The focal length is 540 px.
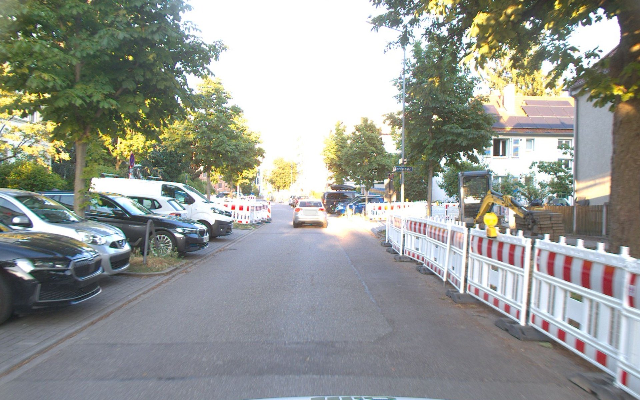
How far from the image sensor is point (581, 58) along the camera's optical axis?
9488 mm

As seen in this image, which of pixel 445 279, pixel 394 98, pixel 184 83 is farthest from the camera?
pixel 394 98

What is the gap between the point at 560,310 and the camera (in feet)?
18.8

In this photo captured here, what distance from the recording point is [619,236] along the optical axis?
805 cm

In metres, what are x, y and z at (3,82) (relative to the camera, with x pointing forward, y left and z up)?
(10.76, 6.43, 2.18)

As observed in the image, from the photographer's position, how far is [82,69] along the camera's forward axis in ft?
37.2

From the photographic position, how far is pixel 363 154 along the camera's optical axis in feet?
131

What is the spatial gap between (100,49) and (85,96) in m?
1.03

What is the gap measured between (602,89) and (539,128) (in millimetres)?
32868

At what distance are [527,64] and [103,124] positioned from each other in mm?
10754

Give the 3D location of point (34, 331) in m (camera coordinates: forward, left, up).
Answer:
(6.12, 3.31, -1.46)

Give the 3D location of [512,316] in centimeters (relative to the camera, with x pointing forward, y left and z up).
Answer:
(712, -247, -150)

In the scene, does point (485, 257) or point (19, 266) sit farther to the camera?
point (485, 257)

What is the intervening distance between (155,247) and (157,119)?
3.21 m

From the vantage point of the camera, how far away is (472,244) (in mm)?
8140

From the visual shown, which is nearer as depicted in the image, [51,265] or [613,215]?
[51,265]

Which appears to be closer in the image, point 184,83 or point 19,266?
point 19,266

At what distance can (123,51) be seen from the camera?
10.2 m

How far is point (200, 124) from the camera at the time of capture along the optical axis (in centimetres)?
2503

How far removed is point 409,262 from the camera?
42.8ft

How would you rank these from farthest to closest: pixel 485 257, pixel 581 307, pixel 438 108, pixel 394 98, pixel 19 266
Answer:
pixel 394 98 → pixel 438 108 → pixel 485 257 → pixel 19 266 → pixel 581 307

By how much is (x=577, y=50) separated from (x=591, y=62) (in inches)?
28.3

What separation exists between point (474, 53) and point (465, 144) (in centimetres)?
1335
